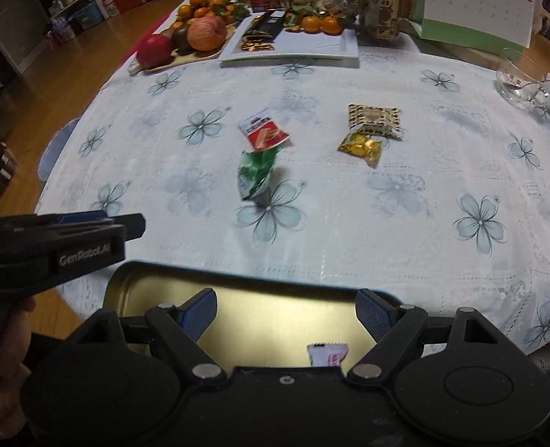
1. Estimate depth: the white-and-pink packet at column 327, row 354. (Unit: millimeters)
219
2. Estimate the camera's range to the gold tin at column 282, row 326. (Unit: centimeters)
24.4
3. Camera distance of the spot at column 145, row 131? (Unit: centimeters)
40.0
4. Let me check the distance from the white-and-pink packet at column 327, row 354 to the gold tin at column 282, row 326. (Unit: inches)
2.0
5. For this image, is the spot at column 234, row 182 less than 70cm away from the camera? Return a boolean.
true
